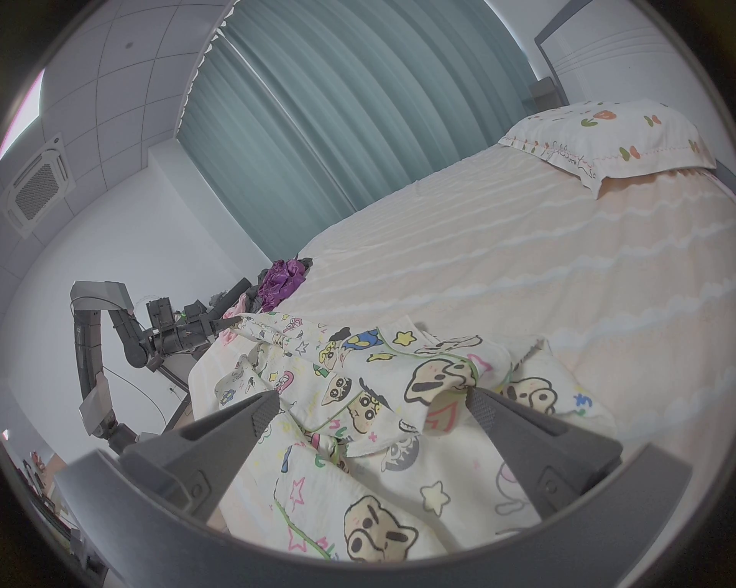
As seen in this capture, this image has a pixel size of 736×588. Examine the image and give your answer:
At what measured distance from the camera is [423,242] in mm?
377

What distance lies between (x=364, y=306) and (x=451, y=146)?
1371 mm

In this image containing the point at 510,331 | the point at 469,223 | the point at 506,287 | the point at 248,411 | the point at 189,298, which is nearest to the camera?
the point at 248,411

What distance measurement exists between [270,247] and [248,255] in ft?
1.127

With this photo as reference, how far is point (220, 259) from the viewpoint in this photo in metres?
2.205

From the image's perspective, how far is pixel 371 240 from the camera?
587 mm

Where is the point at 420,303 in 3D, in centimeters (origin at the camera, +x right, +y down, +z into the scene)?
(6.8, 1.1, 24.9)

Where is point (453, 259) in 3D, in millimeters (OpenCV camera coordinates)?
(128, -52, 278)

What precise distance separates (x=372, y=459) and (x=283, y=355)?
0.900ft

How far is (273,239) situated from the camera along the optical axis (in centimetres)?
225.4

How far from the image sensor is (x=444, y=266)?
276mm

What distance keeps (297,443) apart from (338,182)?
5.789ft

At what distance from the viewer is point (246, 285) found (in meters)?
2.278

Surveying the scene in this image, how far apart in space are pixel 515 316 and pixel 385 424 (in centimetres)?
14.7

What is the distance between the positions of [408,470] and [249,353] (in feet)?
1.551

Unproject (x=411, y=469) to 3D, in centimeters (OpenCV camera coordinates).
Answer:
(2.9, 11.6, 10.3)

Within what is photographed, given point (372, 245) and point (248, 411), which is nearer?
point (248, 411)

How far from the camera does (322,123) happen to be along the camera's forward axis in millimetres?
1211

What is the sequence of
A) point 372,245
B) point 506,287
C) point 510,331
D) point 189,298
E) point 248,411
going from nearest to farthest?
1. point 248,411
2. point 510,331
3. point 506,287
4. point 372,245
5. point 189,298

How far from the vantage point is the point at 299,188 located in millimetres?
1669

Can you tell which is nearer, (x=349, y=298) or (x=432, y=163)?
(x=349, y=298)

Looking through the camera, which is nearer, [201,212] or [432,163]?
[432,163]

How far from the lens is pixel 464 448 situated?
0.317 ft
